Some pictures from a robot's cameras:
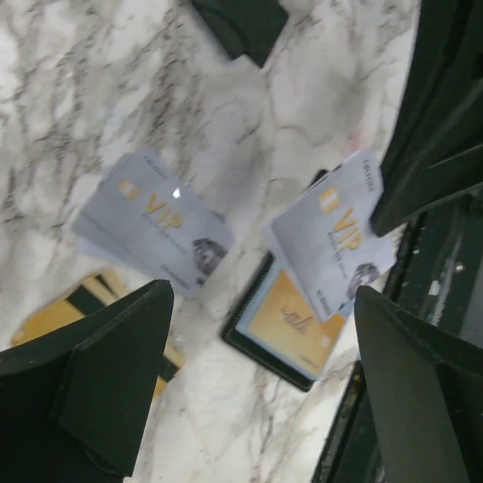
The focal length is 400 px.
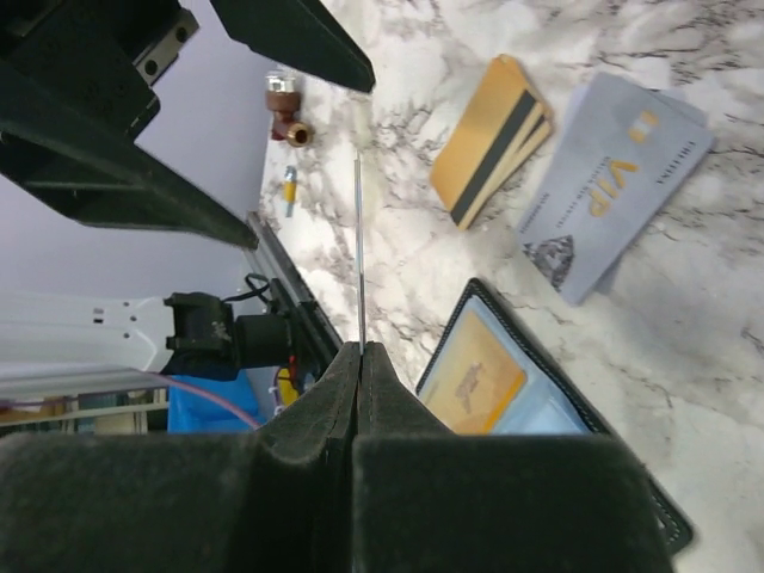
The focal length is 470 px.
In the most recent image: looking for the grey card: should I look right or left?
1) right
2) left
1)
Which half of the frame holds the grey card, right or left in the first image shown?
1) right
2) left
2)
